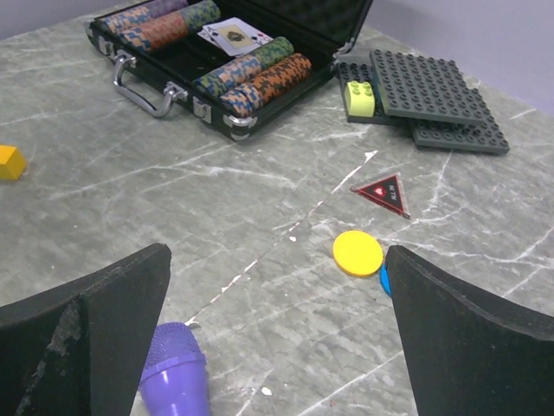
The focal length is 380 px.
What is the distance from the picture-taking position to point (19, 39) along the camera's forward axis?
548mm

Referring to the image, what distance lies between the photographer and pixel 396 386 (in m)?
0.297

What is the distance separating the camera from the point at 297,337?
315 millimetres

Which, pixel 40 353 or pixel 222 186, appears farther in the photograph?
pixel 222 186

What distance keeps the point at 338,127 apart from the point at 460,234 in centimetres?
20.0

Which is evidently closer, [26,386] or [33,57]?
[26,386]

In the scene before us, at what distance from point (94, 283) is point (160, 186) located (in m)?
0.313

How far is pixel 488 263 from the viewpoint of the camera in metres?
0.378

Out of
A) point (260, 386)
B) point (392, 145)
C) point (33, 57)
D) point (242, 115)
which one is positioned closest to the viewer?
point (260, 386)

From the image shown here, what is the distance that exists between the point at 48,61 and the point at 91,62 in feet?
0.176

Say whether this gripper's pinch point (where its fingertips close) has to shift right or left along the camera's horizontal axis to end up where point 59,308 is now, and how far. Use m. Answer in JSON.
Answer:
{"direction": "left", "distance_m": 0.048}

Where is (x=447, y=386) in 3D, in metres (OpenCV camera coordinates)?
(0.042, 0.044, 0.090)

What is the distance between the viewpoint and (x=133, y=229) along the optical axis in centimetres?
36.7

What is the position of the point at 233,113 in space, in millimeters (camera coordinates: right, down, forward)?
(-49, -106, 426)

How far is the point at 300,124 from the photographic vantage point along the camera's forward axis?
0.485 m

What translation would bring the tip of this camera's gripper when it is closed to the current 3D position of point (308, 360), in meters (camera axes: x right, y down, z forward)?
(0.026, 0.106, 0.155)

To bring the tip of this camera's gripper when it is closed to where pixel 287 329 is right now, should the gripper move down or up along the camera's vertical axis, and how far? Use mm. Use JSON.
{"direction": "down", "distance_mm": 85}

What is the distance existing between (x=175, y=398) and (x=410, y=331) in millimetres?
185

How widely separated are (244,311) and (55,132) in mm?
309

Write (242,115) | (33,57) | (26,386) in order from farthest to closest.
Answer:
(33,57), (242,115), (26,386)

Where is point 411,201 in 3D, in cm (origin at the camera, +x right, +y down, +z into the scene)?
(15.3, -0.7, 42.1)

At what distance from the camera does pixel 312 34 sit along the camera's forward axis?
0.549m

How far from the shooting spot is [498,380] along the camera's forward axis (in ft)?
0.223

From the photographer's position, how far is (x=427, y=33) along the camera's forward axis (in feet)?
2.033

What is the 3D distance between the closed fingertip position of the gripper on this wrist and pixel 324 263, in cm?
22.0

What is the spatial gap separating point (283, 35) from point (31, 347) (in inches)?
21.83

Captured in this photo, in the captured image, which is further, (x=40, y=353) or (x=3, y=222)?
(x=3, y=222)
